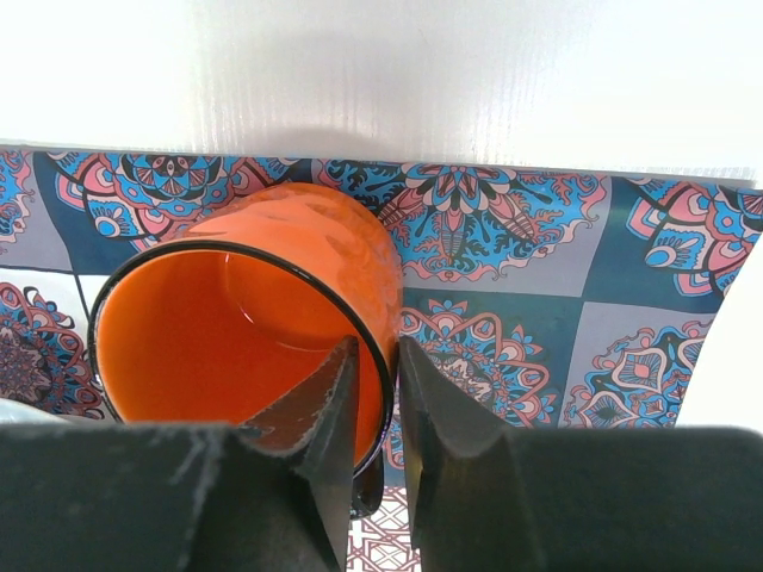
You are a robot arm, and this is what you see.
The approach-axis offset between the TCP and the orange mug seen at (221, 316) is 3.1 cm.
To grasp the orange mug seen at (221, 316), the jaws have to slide left.
